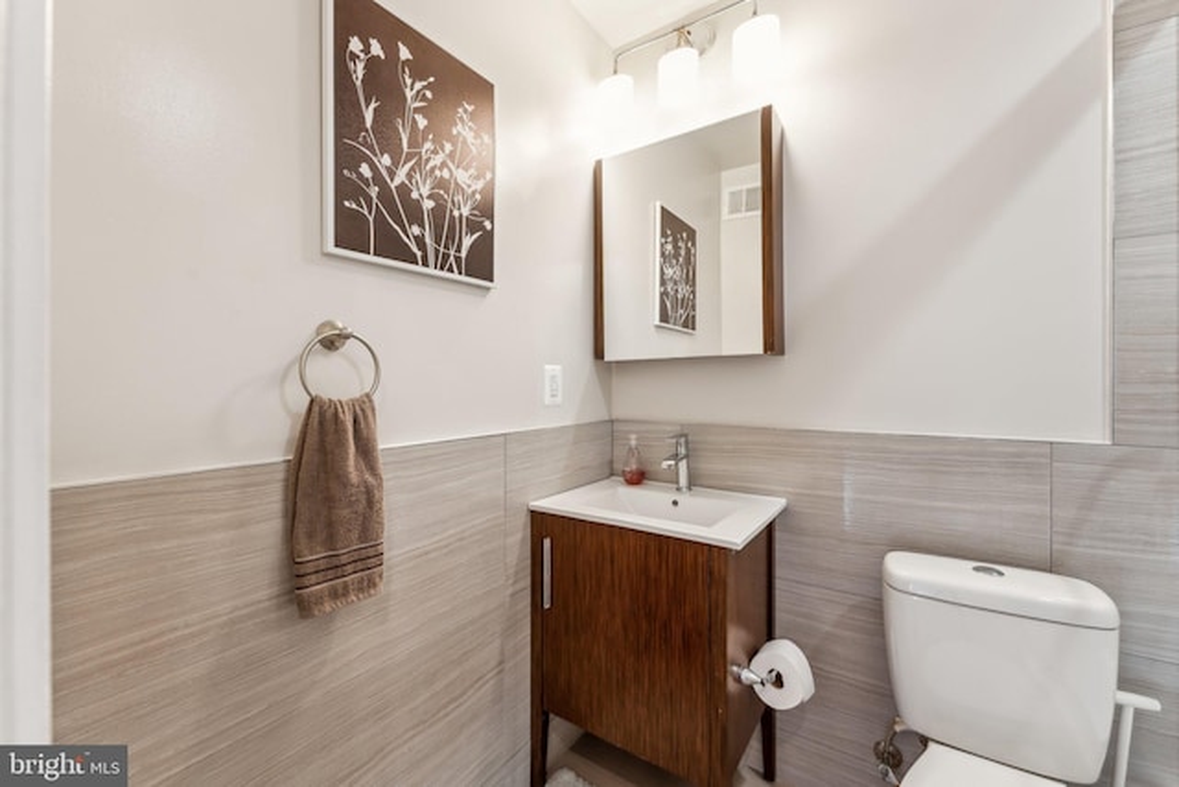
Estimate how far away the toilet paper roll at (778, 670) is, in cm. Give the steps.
Opposite edges: (782, 638), (782, 711)
Real span ≈ 18.0 cm
Span in pixels = 711 - 638 = 73 px
Focal length ≈ 470 px
Depth = focal length * real span / span in pixels = 470 * 18.0 / 73 = 115.9 cm
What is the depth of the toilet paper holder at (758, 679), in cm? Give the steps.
Opposite edges: (730, 674), (782, 678)
Real span ≈ 13.2 cm
Span in pixels = sqrt((782 - 730)^2 + (678 - 674)^2) = 52 px
Depth = focal length * real span / span in pixels = 470 * 13.2 / 52 = 119.3 cm
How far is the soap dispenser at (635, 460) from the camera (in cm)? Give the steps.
Opposite edges: (629, 435), (640, 484)
Real span ≈ 17.8 cm
Span in pixels = sqrt((640 - 629)^2 + (484 - 435)^2) = 50 px
Depth = focal length * real span / span in pixels = 470 * 17.8 / 50 = 167.3 cm
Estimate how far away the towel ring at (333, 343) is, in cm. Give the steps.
Opposite edges: (297, 361), (380, 361)
Real span ≈ 15.9 cm
Span in pixels = 380 - 297 = 83 px
Depth = focal length * real span / span in pixels = 470 * 15.9 / 83 = 90.0 cm
